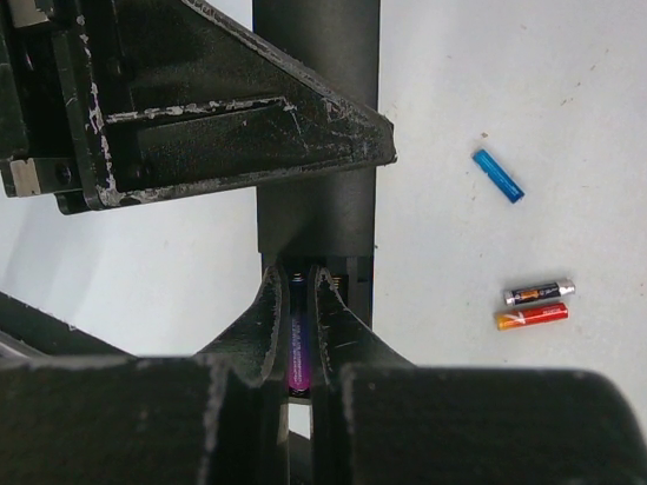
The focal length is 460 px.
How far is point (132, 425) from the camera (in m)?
0.032
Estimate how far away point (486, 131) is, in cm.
33.0
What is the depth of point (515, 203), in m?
0.316
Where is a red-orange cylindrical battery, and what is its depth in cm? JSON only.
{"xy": [552, 312], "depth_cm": 29.1}
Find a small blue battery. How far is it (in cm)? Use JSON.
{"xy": [483, 159], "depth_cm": 31.8}
